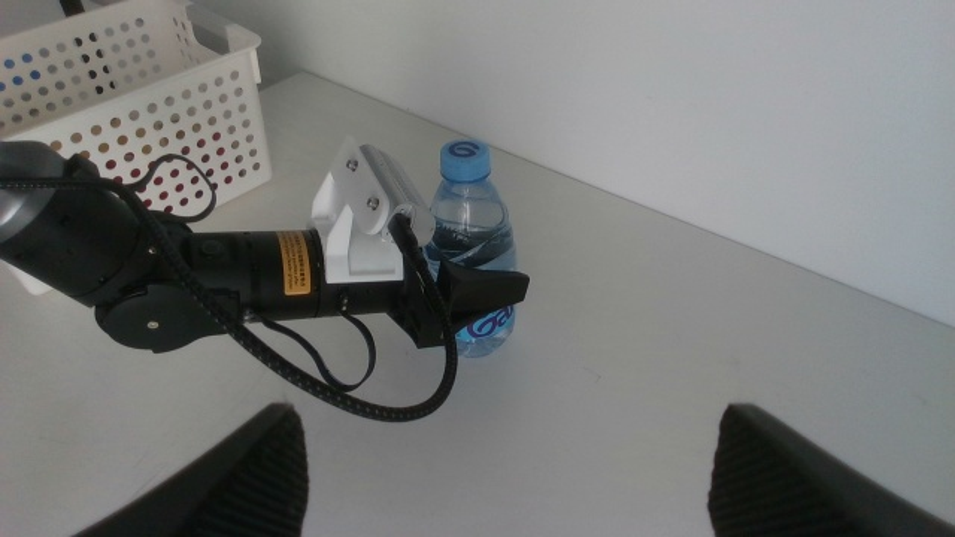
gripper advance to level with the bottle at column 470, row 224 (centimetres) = 31.3
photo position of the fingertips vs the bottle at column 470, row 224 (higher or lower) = lower
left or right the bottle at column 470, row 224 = left
